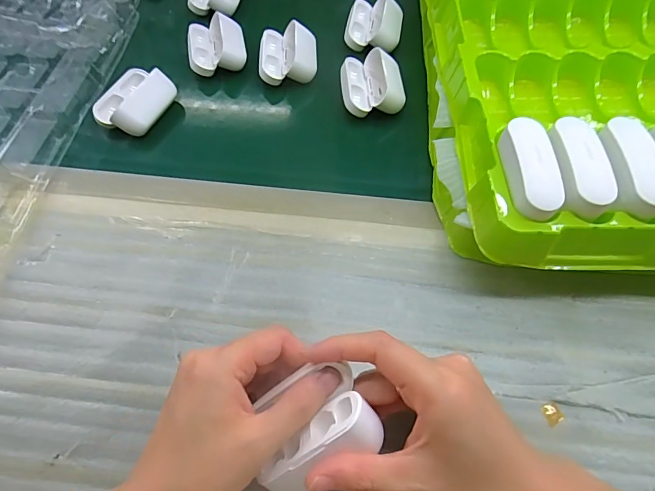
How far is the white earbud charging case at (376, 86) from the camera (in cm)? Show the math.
Opposite edges: (378, 47), (378, 110)
Actual size ≈ 5.6 cm
Size in pixels = 110 - 47 = 63 px
Focal length ≈ 420 px
Distance from the camera = focal length · actual size / size in pixels = 420 · 5.6 / 63 = 37.3 cm
